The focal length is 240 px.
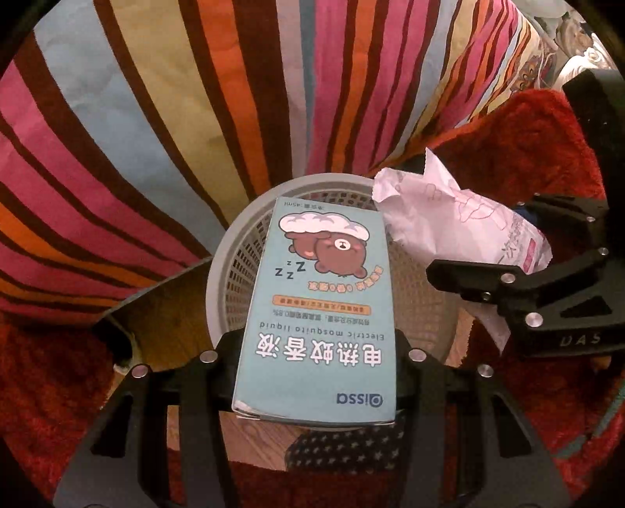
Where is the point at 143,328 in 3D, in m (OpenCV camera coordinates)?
(-0.296, 0.129, 0.337)

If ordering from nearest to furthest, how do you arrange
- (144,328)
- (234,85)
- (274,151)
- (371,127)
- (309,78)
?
1. (234,85)
2. (309,78)
3. (274,151)
4. (371,127)
5. (144,328)

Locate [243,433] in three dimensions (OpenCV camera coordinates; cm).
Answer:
(-12.0, 31.6, 32.9)

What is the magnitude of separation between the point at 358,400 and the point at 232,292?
166mm

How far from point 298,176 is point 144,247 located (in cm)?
16.0

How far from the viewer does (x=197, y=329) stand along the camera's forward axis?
35.6 centimetres

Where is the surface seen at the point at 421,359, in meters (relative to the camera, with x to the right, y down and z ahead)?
(0.039, 0.037, 0.074)

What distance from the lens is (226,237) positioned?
194mm

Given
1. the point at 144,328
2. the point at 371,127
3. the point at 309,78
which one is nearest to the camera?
the point at 309,78

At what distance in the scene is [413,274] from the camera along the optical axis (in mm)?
269

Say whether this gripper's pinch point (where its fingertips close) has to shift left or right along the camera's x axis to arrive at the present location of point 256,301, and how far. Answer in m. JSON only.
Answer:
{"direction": "left", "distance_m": 0.020}

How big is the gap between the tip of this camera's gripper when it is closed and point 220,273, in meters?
0.10

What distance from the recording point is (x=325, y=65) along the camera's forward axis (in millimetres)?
124

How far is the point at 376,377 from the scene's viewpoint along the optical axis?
0.07 m

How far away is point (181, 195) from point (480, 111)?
0.54 metres

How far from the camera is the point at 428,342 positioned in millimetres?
226

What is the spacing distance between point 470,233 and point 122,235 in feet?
0.76

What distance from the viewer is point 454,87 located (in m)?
0.21

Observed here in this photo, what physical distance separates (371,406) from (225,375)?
0.05 m

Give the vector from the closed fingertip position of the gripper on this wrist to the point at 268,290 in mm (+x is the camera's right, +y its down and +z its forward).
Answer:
(-16, -22, -42)

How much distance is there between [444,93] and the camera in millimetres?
220

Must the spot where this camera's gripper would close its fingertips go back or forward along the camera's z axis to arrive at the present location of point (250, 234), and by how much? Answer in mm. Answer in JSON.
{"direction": "forward", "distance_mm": 79}

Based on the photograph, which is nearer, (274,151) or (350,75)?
(350,75)

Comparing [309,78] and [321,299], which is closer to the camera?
[321,299]

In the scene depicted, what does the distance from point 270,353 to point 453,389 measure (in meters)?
0.06

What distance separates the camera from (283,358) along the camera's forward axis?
0.07 m

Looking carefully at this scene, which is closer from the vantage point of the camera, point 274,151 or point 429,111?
point 274,151
